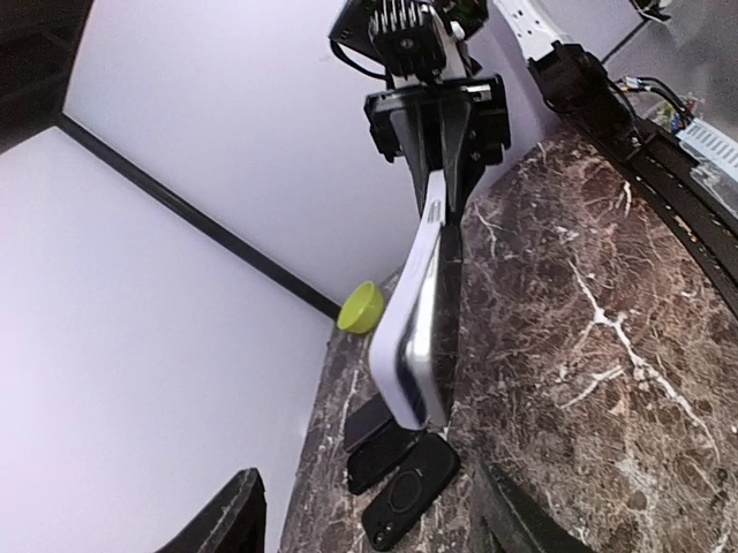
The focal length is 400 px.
**From the viewpoint of this shot, is the surface at x=385, y=110 under 160 millimeters away?**
no

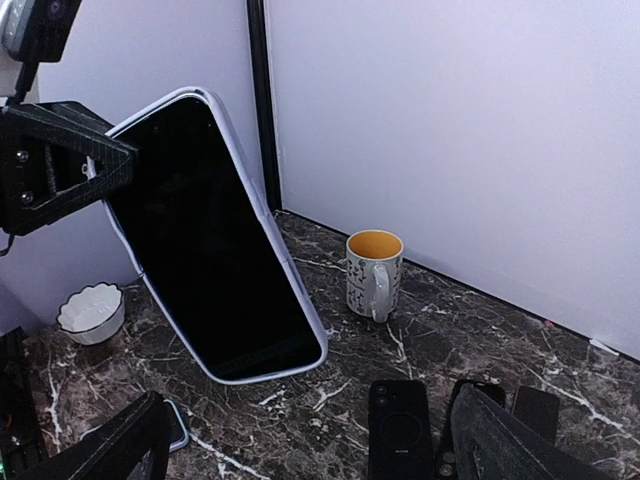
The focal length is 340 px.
**From the viewpoint of this shot, is the surface at x=246, y=325 under 200 millimeters away?**
yes

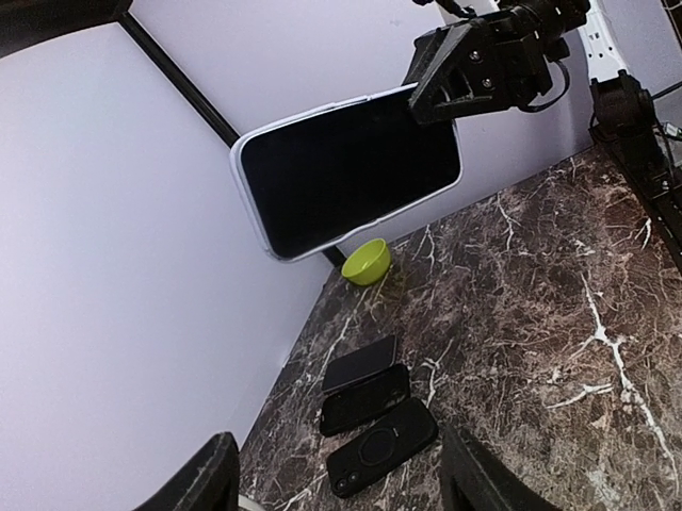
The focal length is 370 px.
**From the viewpoint of this shot, is the surface at x=81, y=120 under 270 millimeters away?**
no

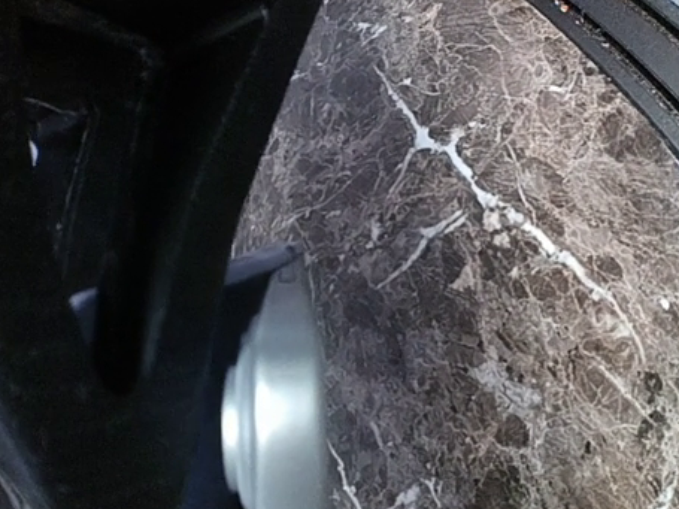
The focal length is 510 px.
**From the viewpoint of this shot, is the surface at x=652, y=439 under 100 millimeters away?**
no

